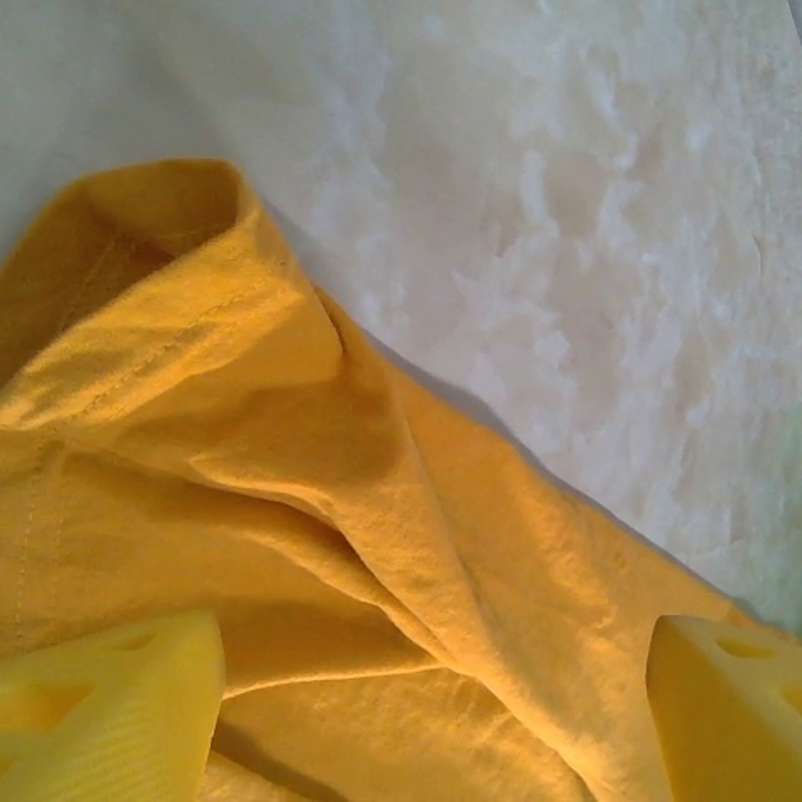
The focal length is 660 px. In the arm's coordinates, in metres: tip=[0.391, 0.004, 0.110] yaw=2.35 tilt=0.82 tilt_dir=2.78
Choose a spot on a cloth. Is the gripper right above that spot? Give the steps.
Cloth: pixel (157, 430)
Spot straight below the gripper: (182, 514)
Gap right in the image ≈ -0.005 m
Gap up in the image ≈ 0.020 m
Image right, in the arm's axes = (cos(yaw), sin(yaw)) = (cos(2.35), sin(2.35)) = (-0.703, 0.711)
Image up, in the arm's axes = (-sin(yaw), cos(yaw)) = (-0.711, -0.703)
Move = gap right × image right + gap up × image up = -0.005 × (-0.703, 0.711) + 0.020 × (-0.711, -0.703) = (-0.011, -0.018) m
Target = tip + move = (0.391, 0.004) + (-0.011, -0.018) = (0.380, -0.014) m
Length of the move = √((-0.011)² + (-0.018)²) = 0.021 m
Lined up (within 0.02 m)? 0.021 ≥ 0.02, so no
